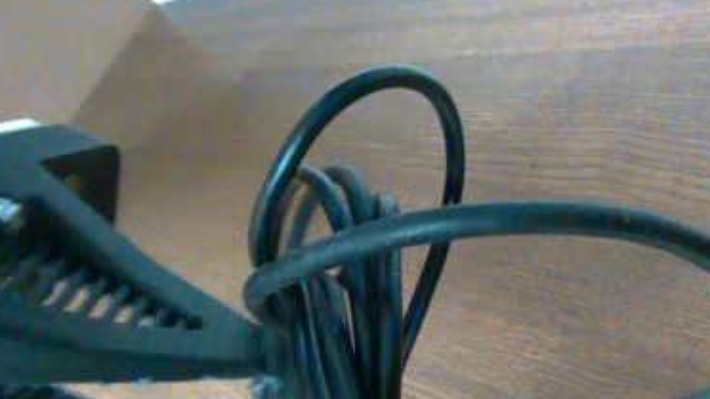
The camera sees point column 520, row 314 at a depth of 312 millimetres.
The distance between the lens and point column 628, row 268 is 291 millimetres.
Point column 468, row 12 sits 494 millimetres from the camera.
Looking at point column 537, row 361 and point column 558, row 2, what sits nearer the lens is point column 537, row 361.
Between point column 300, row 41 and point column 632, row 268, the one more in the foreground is point column 632, row 268.
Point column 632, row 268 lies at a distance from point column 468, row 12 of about 275 millimetres.
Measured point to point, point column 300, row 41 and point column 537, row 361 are 438 millimetres apart.
